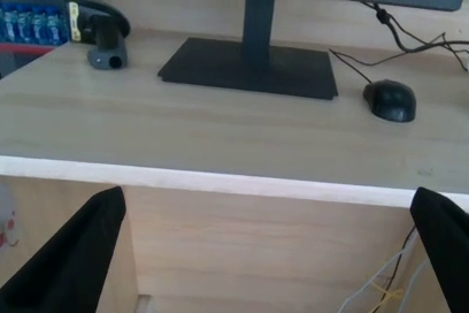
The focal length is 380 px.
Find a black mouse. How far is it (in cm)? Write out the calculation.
Position in the image: (387, 93)
Edge pixels: (364, 97), (415, 103)
Size in the image = √((415 - 364)² + (103 - 97)²) = 51 px
Real size ≈ 6.1 cm
Distance from the camera = focal length · real size / size in the image = 380 · 6.1 / 51 = 45.5 cm
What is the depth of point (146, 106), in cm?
42.0
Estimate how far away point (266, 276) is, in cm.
108.9
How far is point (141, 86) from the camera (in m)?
0.469
